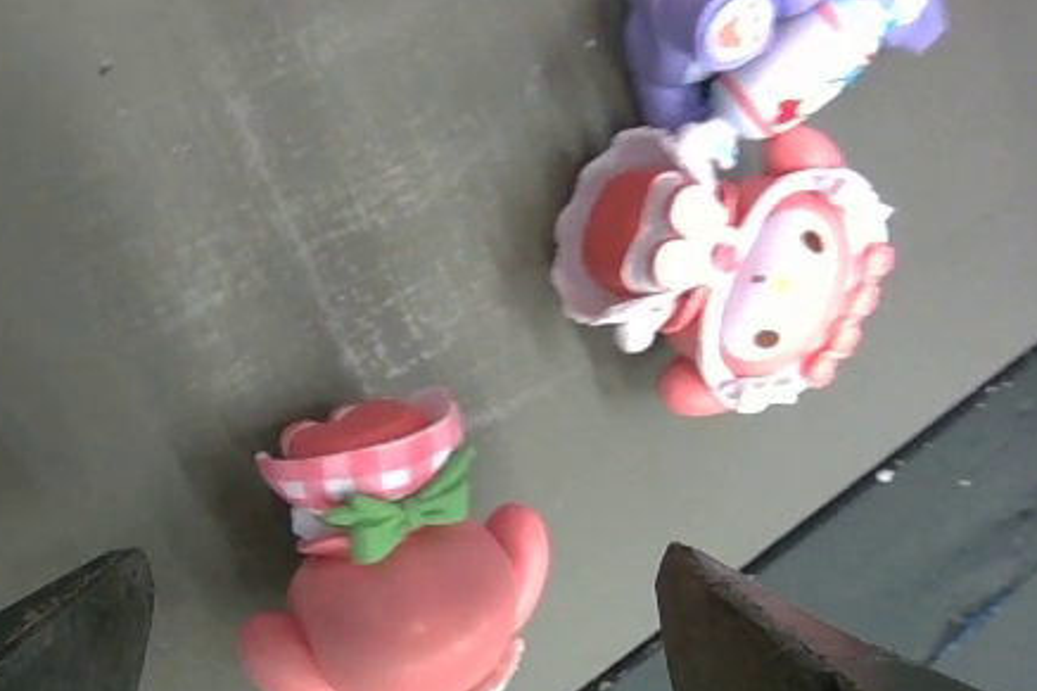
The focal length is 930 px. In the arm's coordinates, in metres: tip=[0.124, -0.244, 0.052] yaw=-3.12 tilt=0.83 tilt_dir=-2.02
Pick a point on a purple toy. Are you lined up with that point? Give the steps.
Purple toy: pixel (743, 46)
Spot straight below the gripper: (387, 564)
Error right in the image ≈ 0.068 m
Error up in the image ≈ 0.088 m
Image right, in the arm's axes = (cos(yaw), sin(yaw)) = (cos(-3.12), sin(-3.12)) = (-1.000, -0.022)
Image up, in the arm's axes = (-sin(yaw), cos(yaw)) = (0.022, -1.000)
Move = error right × image right + error up × image up = 0.068 × (-1.000, -0.022) + 0.088 × (0.022, -1.000) = (-0.066, -0.089) m
New position = tip + move = (0.124, -0.244) + (-0.066, -0.089) = (0.058, -0.333) m
Distance to move = √((-0.066)² + (-0.089)²) = 0.111 m
Lined up (within 0.02 m)? 0.111 ≥ 0.02, so no
